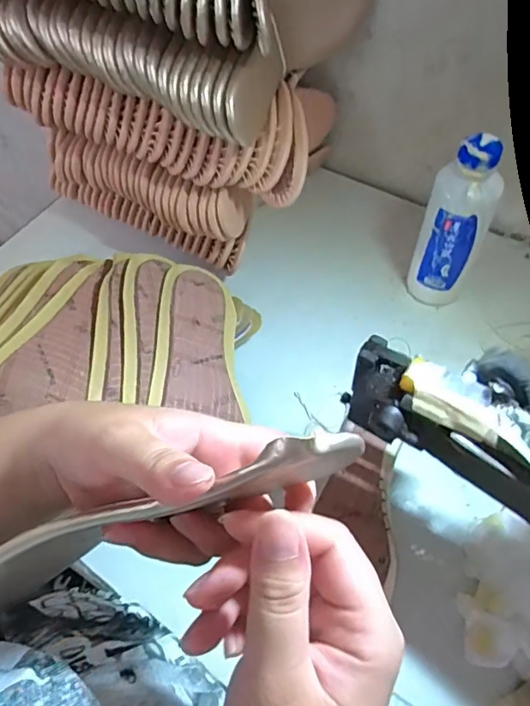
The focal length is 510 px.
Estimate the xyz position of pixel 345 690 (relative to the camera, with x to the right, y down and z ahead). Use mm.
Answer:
(28, 118, 179)

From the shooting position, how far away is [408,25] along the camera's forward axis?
1.546ft

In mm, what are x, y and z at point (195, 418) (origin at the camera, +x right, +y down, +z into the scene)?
(-34, 32, 250)

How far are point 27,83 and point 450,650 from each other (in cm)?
58.3

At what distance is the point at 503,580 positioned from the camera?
385 mm

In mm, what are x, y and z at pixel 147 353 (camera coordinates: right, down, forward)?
(-96, 0, 422)

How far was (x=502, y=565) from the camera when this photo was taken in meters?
0.390

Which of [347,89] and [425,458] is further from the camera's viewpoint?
[347,89]

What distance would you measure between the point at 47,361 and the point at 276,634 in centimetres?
29.5

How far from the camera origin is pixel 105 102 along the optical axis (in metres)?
0.443

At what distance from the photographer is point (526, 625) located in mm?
371

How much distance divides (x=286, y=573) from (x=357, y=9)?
0.477 m

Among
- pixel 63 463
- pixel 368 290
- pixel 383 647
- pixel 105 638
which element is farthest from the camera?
pixel 368 290

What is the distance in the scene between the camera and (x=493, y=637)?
1.215ft

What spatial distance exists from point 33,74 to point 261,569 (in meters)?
0.466

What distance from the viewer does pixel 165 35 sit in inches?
14.68

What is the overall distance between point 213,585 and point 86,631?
0.529ft

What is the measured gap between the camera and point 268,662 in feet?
0.573

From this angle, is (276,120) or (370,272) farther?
(370,272)

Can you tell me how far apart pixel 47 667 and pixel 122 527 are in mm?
64

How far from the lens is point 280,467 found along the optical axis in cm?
18.6

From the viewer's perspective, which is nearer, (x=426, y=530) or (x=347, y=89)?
(x=426, y=530)

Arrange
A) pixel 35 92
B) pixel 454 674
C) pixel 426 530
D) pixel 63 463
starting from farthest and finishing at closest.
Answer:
pixel 35 92
pixel 426 530
pixel 454 674
pixel 63 463
